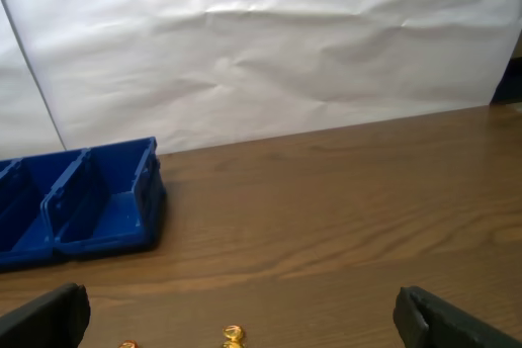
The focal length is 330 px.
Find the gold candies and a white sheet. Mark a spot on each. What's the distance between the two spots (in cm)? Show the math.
Gold candies: pixel (231, 347), depth ≈ 25.9 cm
White sheet: pixel (257, 61), depth ≈ 54.5 cm
Difference in the image plane ≈ 33.3 cm
Depth difference = 54.5 - 25.9 = 28.6 cm
Distance = sqrt(difference in the image plane^2 + depth difference^2) = sqrt(33.3^2 + 28.6^2) = 43.9 cm
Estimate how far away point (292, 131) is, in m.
0.616
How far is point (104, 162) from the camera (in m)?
0.478
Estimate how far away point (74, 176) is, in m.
0.405
